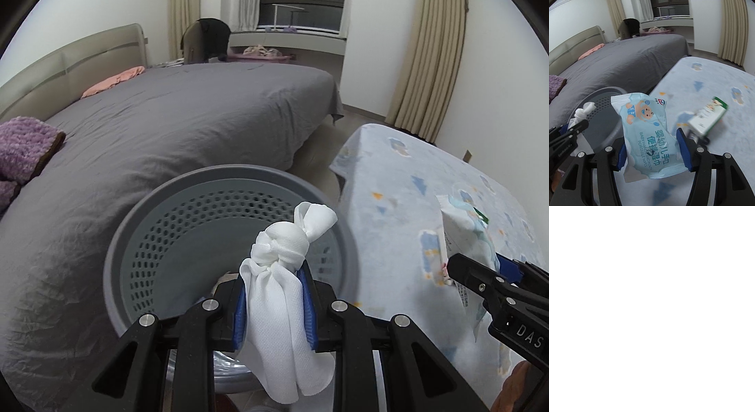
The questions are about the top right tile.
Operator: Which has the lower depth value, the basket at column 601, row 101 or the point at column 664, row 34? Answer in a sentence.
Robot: Looking at the basket at column 601, row 101 and the point at column 664, row 34, what sits nearer the lens is the basket at column 601, row 101.
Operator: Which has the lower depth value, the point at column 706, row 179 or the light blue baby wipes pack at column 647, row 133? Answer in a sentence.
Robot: Looking at the point at column 706, row 179 and the light blue baby wipes pack at column 647, row 133, what sits nearer the lens is the point at column 706, row 179.
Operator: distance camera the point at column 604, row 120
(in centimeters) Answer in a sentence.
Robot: The z-distance from the camera to the point at column 604, row 120 is 41.2 centimeters.
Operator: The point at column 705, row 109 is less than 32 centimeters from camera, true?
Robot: yes
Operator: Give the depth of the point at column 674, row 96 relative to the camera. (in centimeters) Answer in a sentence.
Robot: The range from the camera to the point at column 674, row 96 is 26.7 centimeters.
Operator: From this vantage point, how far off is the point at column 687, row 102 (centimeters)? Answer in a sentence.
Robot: In camera coordinates, the point at column 687, row 102 has a depth of 24.4 centimeters.
